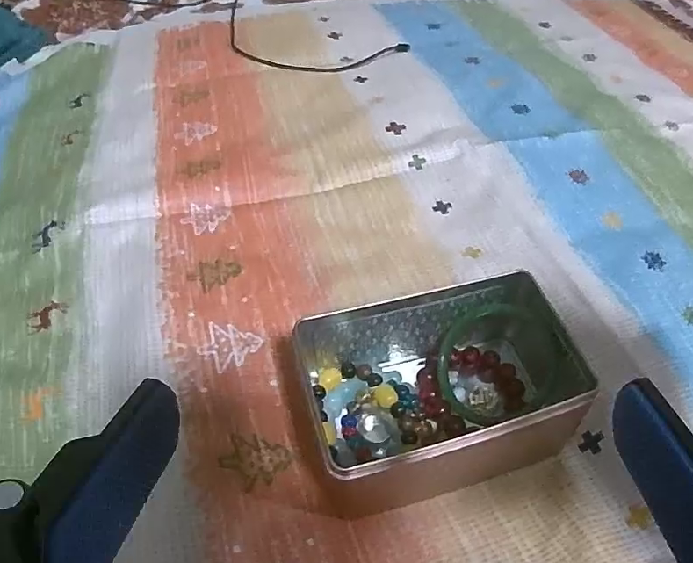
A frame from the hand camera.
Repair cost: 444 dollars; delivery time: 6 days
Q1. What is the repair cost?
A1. The repair cost is 444 dollars.

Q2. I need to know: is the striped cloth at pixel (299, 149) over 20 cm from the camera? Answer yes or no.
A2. Yes

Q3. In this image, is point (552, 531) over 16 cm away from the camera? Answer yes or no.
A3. Yes

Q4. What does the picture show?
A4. An open metal tin holding beaded jewelry and a green bangle sits on a colorful striped cloth between two dark gripper fingers.

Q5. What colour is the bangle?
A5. Dark green

